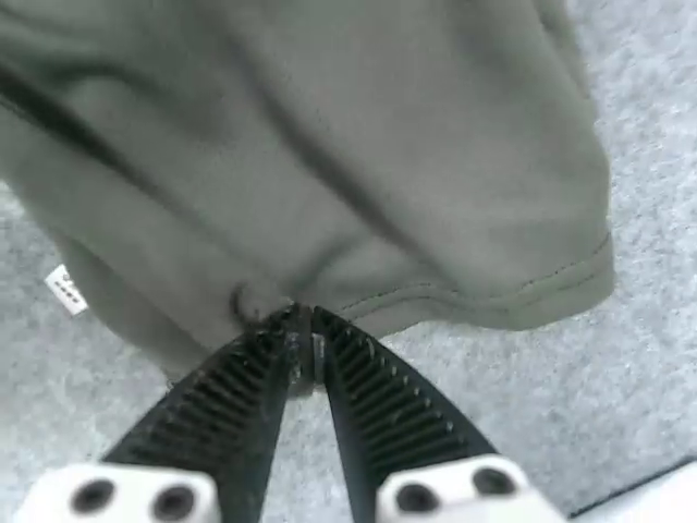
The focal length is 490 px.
**Question:** Which is further into the scene, the spot at (496,421) or the spot at (414,169)?
**Answer:** the spot at (496,421)

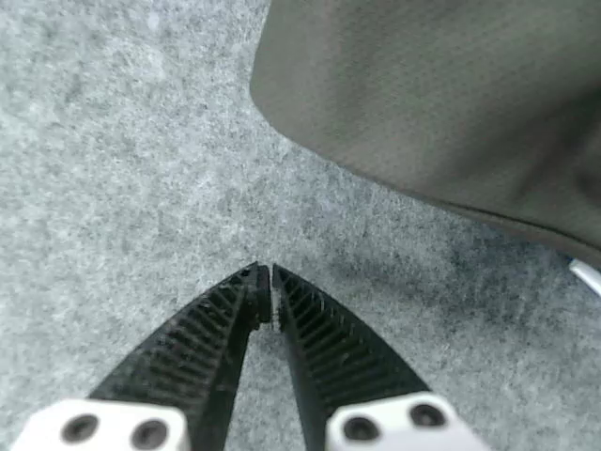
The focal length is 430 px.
**Question:** Which is further into the scene, the spot at (535,188) or the spot at (513,378)?
**Answer:** the spot at (513,378)

